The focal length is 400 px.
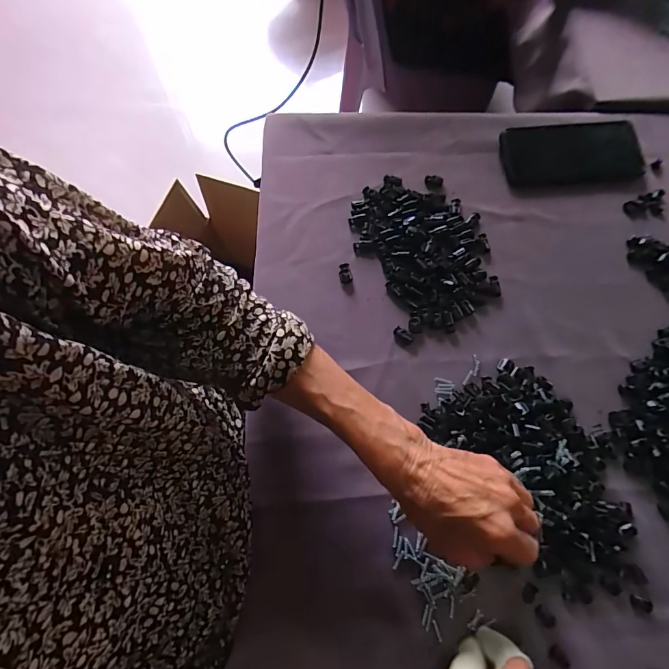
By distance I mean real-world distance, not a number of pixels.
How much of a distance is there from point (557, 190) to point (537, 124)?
3.56 inches

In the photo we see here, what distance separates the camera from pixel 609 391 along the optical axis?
381mm

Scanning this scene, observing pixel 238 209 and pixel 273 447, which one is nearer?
pixel 273 447

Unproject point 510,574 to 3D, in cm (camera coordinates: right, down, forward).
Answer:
(14.5, 19.8, 33.0)

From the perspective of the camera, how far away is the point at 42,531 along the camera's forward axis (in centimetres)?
18.4

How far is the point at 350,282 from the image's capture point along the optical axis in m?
0.422

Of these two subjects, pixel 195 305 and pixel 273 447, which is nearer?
pixel 195 305

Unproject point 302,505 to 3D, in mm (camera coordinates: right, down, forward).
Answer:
(-28, 149, 349)

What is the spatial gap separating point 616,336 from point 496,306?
0.121 metres

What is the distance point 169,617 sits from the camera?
0.951 ft

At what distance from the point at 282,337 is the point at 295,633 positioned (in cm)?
23.9

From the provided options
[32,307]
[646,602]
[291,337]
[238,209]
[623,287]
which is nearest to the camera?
[32,307]

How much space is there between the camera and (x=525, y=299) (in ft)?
1.365

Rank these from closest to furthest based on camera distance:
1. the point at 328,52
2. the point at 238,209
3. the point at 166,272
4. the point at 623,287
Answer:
the point at 166,272 → the point at 623,287 → the point at 238,209 → the point at 328,52

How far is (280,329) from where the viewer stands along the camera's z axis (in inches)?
11.49

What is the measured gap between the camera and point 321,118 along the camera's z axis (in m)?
0.492

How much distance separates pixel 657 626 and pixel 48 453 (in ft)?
1.479

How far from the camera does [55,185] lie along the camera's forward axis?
202mm

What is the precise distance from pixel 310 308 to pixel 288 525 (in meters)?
0.201

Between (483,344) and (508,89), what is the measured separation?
2.188ft

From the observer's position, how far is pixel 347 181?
46.6 cm

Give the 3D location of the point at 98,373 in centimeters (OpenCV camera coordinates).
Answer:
(-11.6, 1.9, 19.7)

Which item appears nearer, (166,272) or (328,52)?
(166,272)
